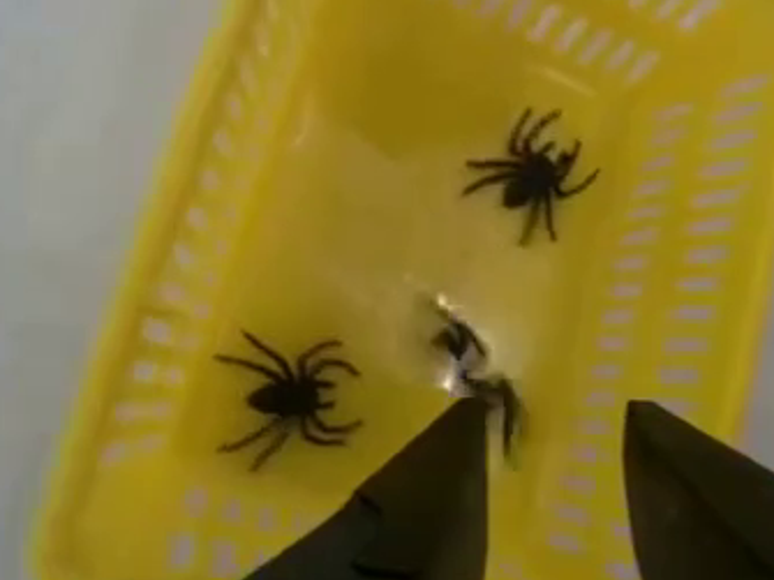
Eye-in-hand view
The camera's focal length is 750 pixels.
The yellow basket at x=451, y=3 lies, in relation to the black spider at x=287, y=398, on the right side of it in the image.
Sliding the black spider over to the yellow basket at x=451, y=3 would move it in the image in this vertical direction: up.
